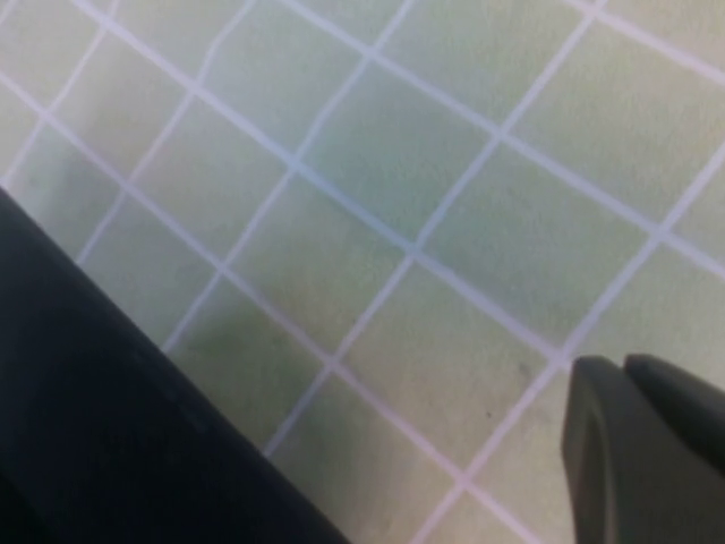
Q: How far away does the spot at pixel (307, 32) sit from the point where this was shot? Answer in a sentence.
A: I'd say 9.7 in.
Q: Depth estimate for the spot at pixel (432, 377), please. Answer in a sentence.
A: It's roughly 8.3 in from the lens.
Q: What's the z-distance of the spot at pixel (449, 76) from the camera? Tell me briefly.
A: About 8.8 in from the camera.
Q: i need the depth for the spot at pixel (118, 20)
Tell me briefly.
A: 11.0 in or so.
